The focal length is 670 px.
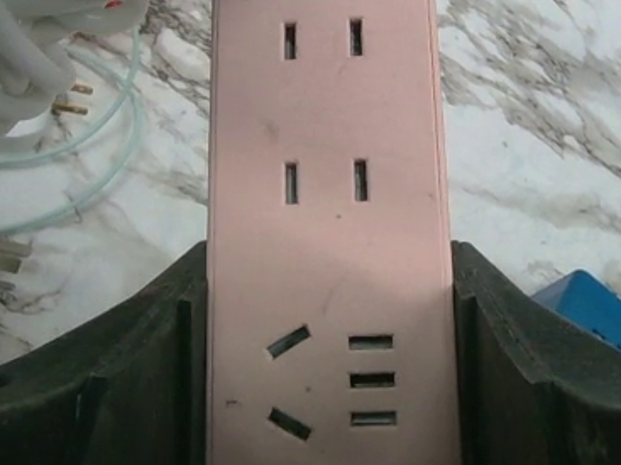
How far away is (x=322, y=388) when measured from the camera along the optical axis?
0.116 meters

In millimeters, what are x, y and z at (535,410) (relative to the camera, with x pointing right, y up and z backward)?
(25, -20, -74)

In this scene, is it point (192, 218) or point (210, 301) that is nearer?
point (210, 301)

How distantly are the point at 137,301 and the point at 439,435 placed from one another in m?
0.054

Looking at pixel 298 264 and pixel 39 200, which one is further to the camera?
pixel 39 200

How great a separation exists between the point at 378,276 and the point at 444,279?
0.038 ft

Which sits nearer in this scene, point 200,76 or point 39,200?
point 39,200

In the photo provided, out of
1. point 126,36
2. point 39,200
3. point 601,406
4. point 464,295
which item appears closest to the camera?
point 601,406

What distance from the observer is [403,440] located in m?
0.114

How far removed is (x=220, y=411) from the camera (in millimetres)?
119

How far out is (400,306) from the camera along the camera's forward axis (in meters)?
0.117

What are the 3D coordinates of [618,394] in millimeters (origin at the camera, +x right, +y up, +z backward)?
(31, -16, -65)

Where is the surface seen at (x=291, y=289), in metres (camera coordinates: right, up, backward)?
(-0.003, -0.010, -0.119)

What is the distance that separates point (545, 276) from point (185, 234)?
215 mm

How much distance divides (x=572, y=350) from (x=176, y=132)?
0.305 metres

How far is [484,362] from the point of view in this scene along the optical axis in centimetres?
10.4

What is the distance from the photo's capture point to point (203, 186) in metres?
0.353

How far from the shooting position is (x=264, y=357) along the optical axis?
0.119 meters

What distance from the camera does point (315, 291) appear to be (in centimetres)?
11.9

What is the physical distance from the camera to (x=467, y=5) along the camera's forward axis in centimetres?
48.2

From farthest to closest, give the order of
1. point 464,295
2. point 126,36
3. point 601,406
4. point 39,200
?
1. point 126,36
2. point 39,200
3. point 464,295
4. point 601,406

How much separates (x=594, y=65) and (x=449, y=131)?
16.9 cm

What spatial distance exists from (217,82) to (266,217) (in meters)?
0.028
